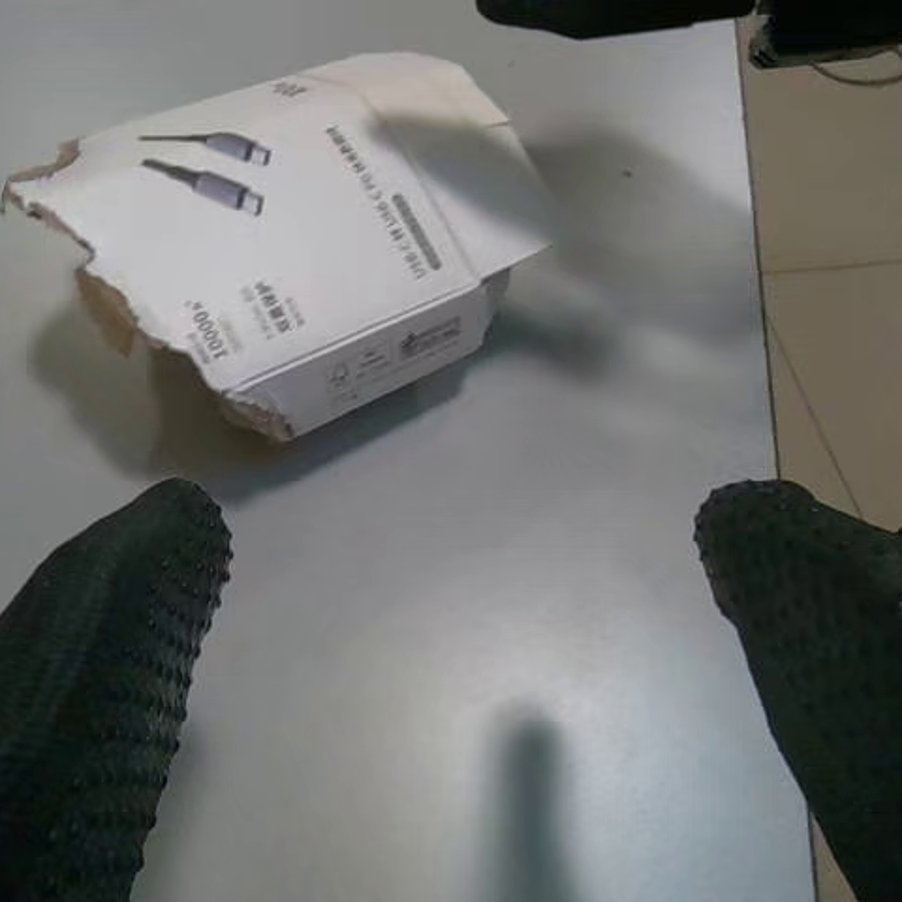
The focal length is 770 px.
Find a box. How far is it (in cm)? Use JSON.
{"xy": [284, 247], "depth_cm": 17.5}
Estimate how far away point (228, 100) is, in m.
0.198
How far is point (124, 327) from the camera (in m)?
0.169
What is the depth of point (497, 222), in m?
0.190
